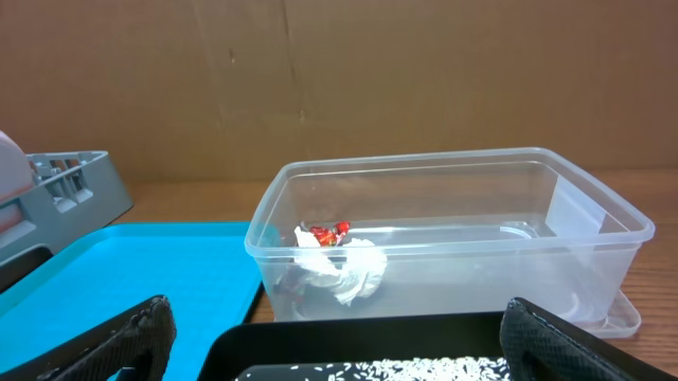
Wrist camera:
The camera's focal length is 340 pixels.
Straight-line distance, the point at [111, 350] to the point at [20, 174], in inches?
about 20.7 in
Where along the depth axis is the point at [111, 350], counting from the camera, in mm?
about 70 mm
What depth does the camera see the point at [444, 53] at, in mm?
about 524 mm
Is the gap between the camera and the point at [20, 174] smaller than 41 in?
yes
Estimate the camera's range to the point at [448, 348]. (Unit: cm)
about 27.6 cm
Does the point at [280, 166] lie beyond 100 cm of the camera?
no
